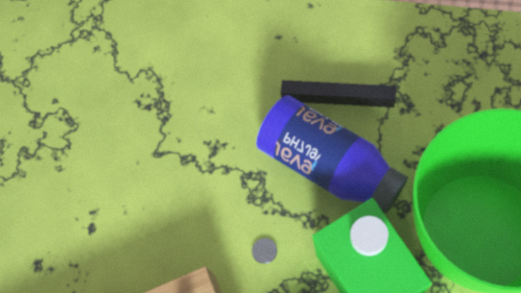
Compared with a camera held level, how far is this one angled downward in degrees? ~66 deg
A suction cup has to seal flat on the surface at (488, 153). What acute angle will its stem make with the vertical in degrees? ~79 deg
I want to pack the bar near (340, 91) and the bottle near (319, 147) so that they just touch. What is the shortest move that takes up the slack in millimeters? ~10 mm
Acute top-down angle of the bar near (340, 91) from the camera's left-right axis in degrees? ~7 deg
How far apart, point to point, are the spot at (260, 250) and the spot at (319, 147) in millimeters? ~86 mm
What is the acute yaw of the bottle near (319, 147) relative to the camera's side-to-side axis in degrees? ~35 deg
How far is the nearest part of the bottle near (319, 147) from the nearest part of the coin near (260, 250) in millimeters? ~51 mm
